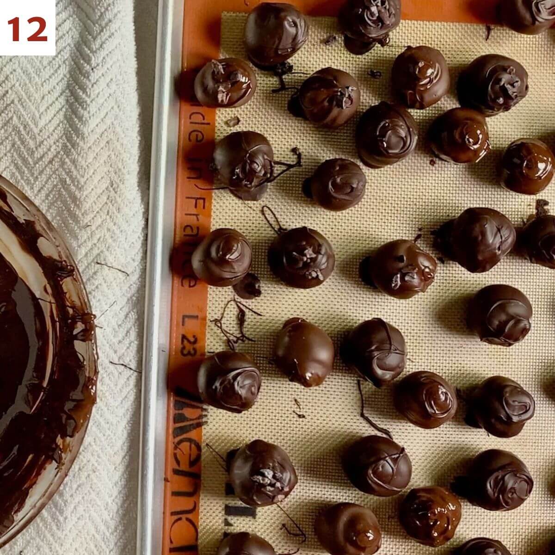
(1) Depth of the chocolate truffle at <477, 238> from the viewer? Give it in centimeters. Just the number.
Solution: 40
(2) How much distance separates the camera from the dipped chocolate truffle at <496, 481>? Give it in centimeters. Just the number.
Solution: 40
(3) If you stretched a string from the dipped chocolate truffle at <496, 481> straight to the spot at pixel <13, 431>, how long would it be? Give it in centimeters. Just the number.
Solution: 21
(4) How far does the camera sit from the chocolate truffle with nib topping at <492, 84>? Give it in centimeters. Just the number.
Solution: 40
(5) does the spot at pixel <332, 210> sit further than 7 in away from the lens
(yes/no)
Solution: yes
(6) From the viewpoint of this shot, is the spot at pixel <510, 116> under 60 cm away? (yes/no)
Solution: yes
